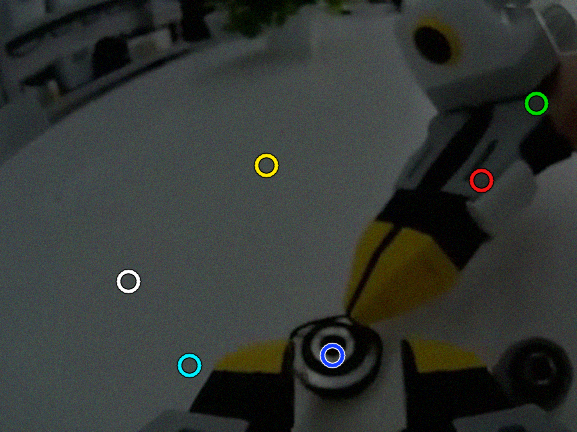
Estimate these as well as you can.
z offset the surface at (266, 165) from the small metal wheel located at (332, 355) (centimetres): 18
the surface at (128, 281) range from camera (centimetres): 22
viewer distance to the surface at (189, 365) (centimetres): 16
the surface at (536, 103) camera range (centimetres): 11
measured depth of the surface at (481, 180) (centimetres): 11
